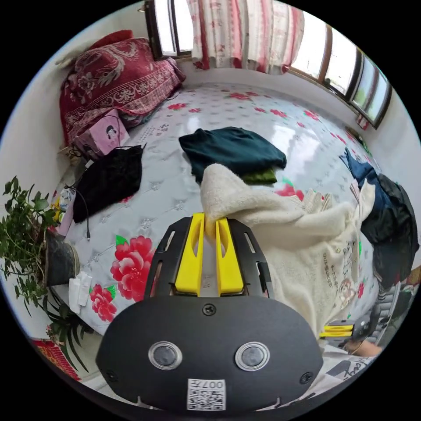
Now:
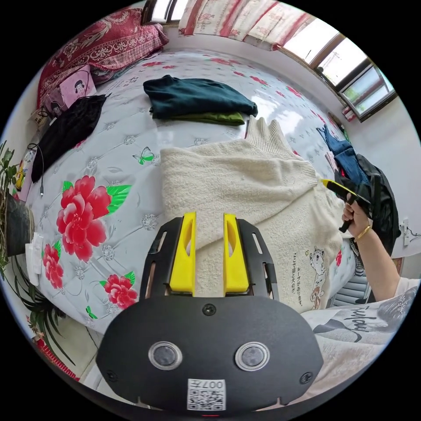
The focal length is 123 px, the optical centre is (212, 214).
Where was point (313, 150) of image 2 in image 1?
[339, 187]
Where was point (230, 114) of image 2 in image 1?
[264, 172]
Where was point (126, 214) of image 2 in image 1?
hidden
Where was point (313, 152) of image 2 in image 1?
[339, 189]
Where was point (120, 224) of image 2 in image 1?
hidden
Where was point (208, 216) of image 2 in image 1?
hidden
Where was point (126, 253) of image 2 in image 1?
hidden
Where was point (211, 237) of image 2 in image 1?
hidden
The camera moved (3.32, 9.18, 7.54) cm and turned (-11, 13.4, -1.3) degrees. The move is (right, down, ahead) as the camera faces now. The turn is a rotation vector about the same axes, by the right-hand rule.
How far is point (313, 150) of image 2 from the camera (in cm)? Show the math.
Same point in image 1: (339, 187)
Lens distortion: too large to triangulate
Estimated depth ≈ 40.1 cm
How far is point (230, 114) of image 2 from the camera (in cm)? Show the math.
Same point in image 1: (264, 172)
Lens distortion: too large to triangulate
Estimated depth ≈ 29.2 cm
